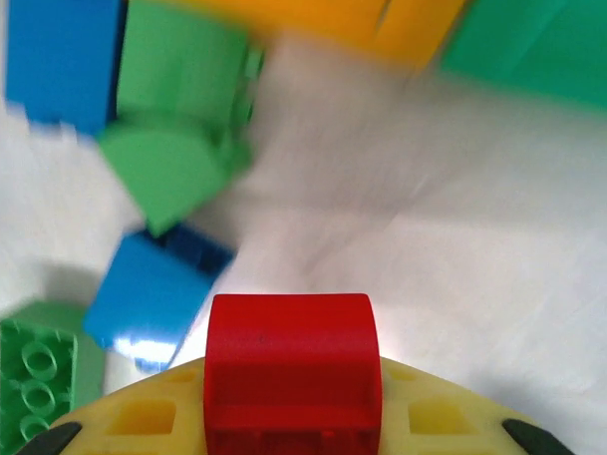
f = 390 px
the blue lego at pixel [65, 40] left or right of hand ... Left.
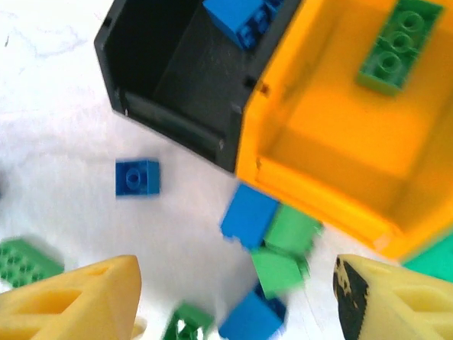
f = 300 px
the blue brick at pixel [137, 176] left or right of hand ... Left.
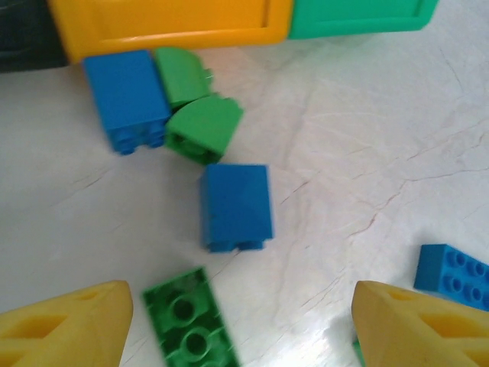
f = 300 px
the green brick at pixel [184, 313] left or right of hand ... Left.
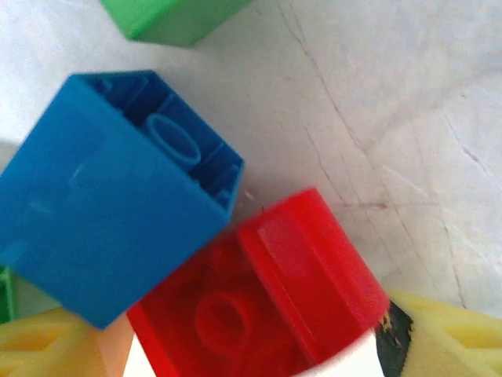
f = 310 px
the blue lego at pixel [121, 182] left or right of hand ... Left.
